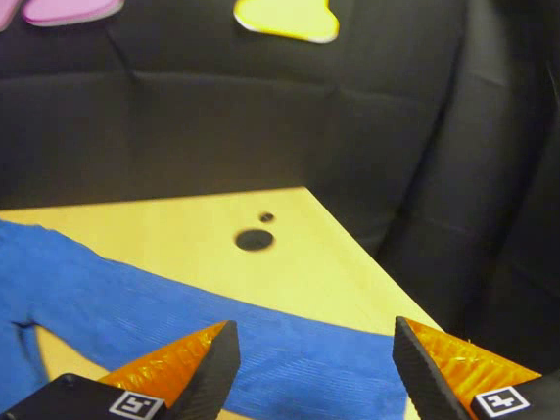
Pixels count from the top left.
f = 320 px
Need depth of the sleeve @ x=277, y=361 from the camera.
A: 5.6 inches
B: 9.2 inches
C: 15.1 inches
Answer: B
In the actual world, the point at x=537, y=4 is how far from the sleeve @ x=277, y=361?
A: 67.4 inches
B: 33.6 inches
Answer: B
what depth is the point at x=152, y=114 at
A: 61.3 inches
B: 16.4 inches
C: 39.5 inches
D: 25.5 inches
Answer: B
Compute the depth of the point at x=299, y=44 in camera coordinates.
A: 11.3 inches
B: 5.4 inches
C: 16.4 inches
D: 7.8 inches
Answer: C
